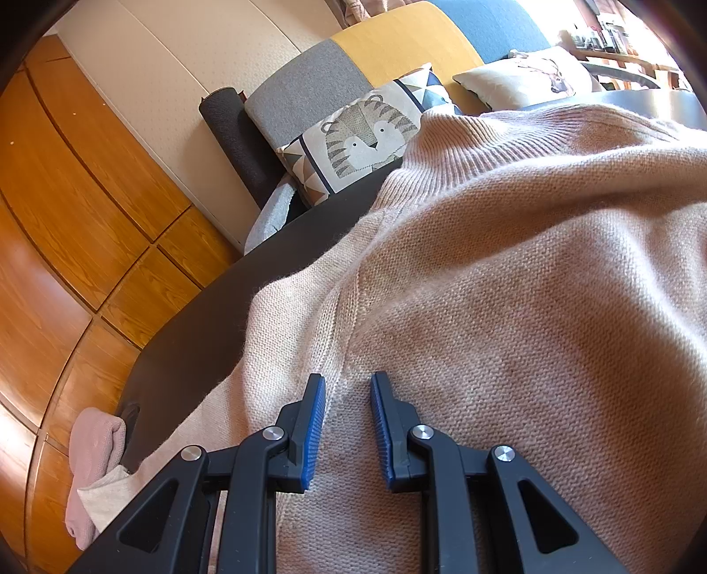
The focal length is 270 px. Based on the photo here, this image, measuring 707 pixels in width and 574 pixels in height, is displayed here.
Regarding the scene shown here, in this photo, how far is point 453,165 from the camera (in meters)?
0.183

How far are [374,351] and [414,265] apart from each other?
51 millimetres

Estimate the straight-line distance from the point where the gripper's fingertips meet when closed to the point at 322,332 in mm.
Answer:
33

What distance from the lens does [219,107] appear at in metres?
0.715

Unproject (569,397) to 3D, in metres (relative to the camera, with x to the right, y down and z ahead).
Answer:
(0.076, 0.030, 0.066)

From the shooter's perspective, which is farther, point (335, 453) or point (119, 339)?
point (119, 339)

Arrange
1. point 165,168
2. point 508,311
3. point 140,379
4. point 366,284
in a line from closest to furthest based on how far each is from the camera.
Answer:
point 508,311 → point 366,284 → point 140,379 → point 165,168

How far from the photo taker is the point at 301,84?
63.0cm

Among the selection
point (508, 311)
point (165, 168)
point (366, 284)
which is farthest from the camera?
point (165, 168)

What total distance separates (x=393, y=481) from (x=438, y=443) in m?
0.018

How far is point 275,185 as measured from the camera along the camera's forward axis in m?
0.856

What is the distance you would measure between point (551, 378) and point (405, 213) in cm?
14.4

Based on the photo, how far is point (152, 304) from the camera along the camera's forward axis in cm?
73.6

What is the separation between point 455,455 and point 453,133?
250 millimetres

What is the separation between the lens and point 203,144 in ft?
2.977

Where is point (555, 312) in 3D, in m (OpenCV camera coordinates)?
(0.082, 0.001, 0.085)

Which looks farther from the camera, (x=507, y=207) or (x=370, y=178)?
(x=370, y=178)

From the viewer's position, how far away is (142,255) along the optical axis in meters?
0.749

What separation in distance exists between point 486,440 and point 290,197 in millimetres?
738

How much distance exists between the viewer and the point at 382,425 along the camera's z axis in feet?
0.278

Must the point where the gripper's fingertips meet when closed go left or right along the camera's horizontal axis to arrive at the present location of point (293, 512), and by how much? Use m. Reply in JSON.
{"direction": "left", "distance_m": 0.022}

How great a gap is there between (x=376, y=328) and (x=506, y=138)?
0.626ft

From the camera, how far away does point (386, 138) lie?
595mm

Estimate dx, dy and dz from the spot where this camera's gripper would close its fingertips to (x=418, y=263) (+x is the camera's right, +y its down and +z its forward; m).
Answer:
(0.038, -0.059, 0.011)

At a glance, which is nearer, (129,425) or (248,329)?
(248,329)

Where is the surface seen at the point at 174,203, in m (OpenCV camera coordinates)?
(-0.769, -0.468, 0.970)

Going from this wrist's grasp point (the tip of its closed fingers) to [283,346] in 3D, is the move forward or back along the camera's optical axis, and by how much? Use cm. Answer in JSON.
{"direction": "forward", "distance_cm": 2.9}
